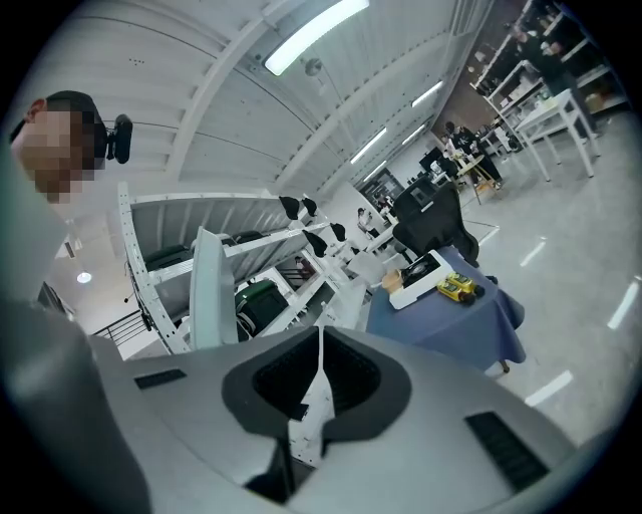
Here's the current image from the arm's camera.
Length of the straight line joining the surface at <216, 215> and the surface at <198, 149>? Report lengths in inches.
around 42.0 inches

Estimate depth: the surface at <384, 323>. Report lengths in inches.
around 27.9 inches

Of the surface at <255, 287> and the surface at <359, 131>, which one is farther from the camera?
the surface at <359, 131>

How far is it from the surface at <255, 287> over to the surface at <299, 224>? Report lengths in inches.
around 66.5 inches

